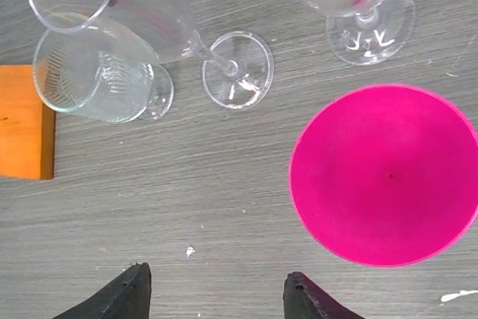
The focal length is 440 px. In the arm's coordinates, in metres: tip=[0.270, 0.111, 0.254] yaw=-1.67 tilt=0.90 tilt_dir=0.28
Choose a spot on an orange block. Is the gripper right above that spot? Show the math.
Orange block: pixel (7, 149)
Going straight down, the gripper lands at: (342, 230)
Error right in the picture ≈ -0.358 m
Error up in the picture ≈ 0.079 m
Picture right, in the arm's axes = (cos(yaw), sin(yaw)) = (cos(-1.67), sin(-1.67)) = (-0.099, -0.995)
Picture up, in the arm's axes = (-sin(yaw), cos(yaw)) = (0.995, -0.099)
Move = error right × picture right + error up × picture up = -0.358 × (-0.099, -0.995) + 0.079 × (0.995, -0.099) = (0.114, 0.348) m
New position = tip + move = (0.270, 0.111) + (0.114, 0.348) = (0.384, 0.459) m
Length of the move = √(0.114² + 0.348²) = 0.366 m
Lined up (within 0.02 m)? 0.366 ≥ 0.02, so no
